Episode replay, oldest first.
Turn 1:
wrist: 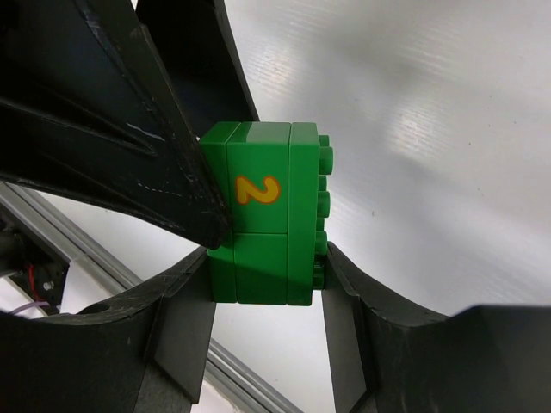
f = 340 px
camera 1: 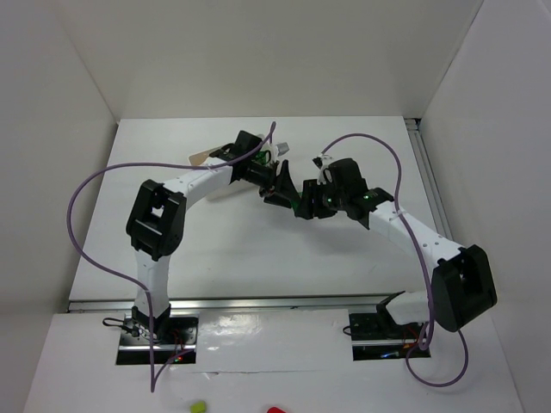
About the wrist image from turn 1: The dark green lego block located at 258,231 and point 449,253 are 17.5 centimeters apart.
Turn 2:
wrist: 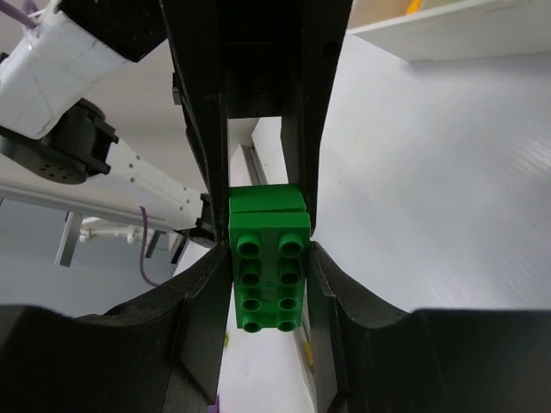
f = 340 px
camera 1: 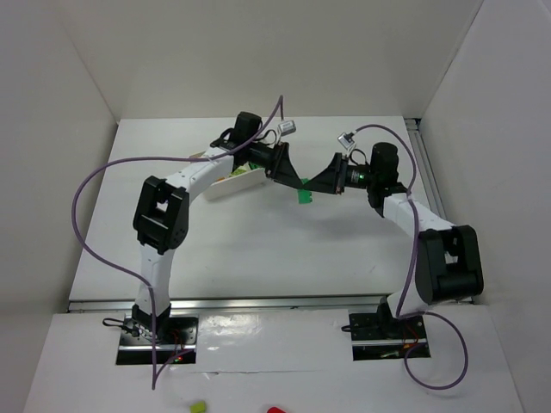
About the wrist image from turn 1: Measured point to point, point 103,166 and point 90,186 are 0.7 centimeters apart.
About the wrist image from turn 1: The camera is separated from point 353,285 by 9.3 centimeters.
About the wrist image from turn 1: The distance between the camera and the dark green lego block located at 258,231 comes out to 11.6 centimeters.
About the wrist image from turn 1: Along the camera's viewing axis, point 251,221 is 11.5 centimeters out.
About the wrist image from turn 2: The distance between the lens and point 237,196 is 14.7 centimeters.
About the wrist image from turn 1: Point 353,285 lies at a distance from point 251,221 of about 4.1 centimeters.
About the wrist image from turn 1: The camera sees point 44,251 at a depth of 45.2 centimeters.
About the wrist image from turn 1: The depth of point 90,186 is 10.2 centimeters.
